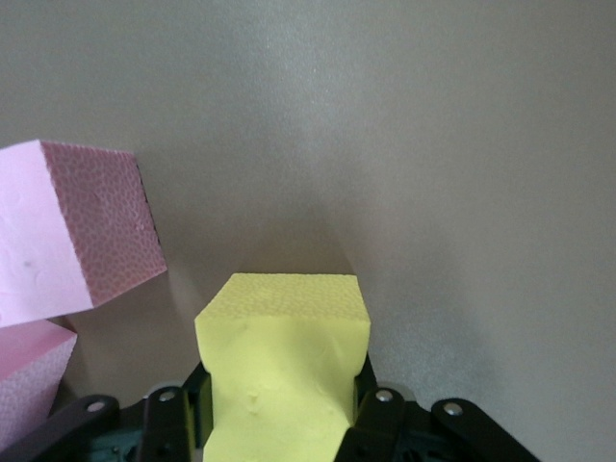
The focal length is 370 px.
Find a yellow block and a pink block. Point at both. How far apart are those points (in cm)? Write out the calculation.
Yellow block: at (283, 337), depth ≈ 12.2 cm
Pink block: at (80, 244), depth ≈ 13.0 cm
Difference in the image plane ≈ 7.8 cm
Depth difference = 13.0 - 12.2 = 0.8 cm
Total distance = sqrt(difference in the image plane^2 + depth difference^2) = sqrt(7.8^2 + 0.8^2) = 7.8 cm
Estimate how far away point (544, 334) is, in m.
0.183
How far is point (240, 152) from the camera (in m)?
0.177
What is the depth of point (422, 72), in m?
0.168
